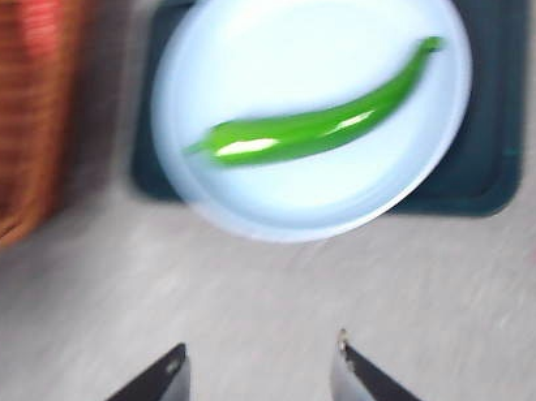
The move that takes the tool tip to the plate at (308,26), in its own frame, is 0.033 metres right, 0.066 metres up and 0.319 metres forward.
The move that takes the tool tip to the pepper at (268,139), in its own frame, is 0.004 metres right, 0.001 metres up and 0.253 metres forward.
